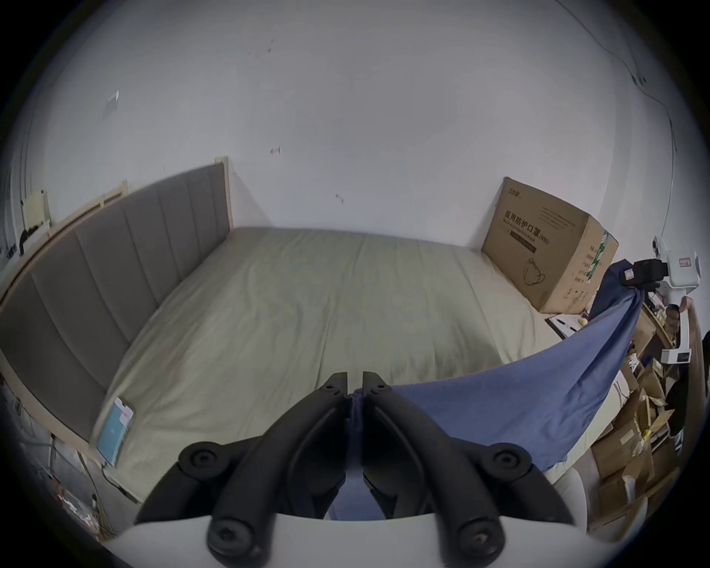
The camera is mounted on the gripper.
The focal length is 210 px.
Hey, which is nearer the camera, the point at column 349, row 249 or the point at column 178, row 253? the point at column 178, row 253
Hey, which is nearer the camera, the point at column 212, row 420 or the point at column 273, row 177? the point at column 212, row 420
Estimate depth: the point at column 293, row 265. [millimeters] roughly 743 mm
Depth to the point at column 342, row 149, please. [millimeters] roughly 849 mm
